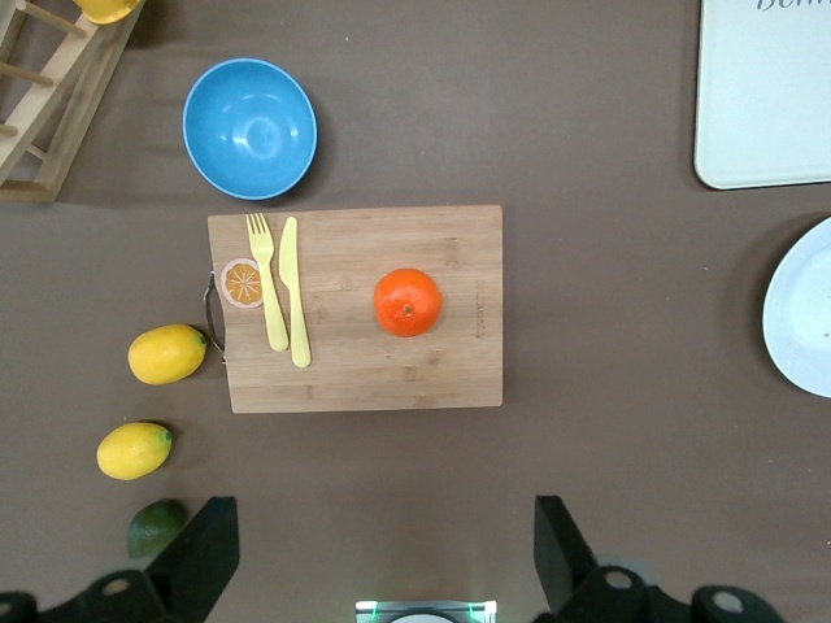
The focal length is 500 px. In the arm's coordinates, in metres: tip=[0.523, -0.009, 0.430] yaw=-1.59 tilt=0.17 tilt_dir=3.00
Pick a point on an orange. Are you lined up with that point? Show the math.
Orange: pixel (408, 297)
Going straight down, the gripper lands at: (416, 285)
Error right in the image: about -0.009 m
Error up in the image: about -0.012 m
Image right, in the arm's axes = (cos(yaw), sin(yaw)) = (cos(-1.59), sin(-1.59)) = (-0.019, -1.000)
Image up, in the arm's axes = (-sin(yaw), cos(yaw)) = (1.000, -0.019)
Move = error right * image right + error up * image up = -0.009 * (-0.019, -1.000) + (-0.012) * (1.000, -0.019) = (-0.012, 0.009) m
New position = tip + move = (0.523, -0.009) + (-0.012, 0.009) = (0.511, 0.000) m
Distance to move = sqrt((-0.012)^2 + 0.009^2) = 0.015 m
Lined up (within 0.02 m)? 0.015 < 0.02, so yes
